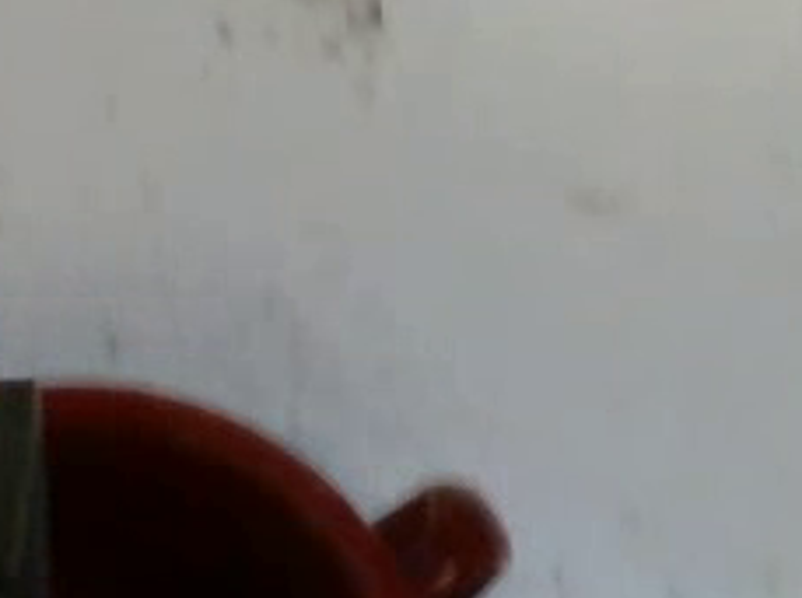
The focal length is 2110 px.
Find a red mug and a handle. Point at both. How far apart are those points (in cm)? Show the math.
Red mug: at (204, 547), depth: about 33.8 cm
Handle: at (446, 543), depth: about 33.1 cm
Offset across the image: about 3.7 cm
Depth offset = 33.8 - 33.1 = 0.7 cm
Distance = sqrt(offset across the image^2 + depth offset^2) = sqrt(3.7^2 + 0.7^2) = 3.8 cm
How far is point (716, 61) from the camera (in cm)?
43.3
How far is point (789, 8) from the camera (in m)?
0.439
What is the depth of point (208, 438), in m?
0.310
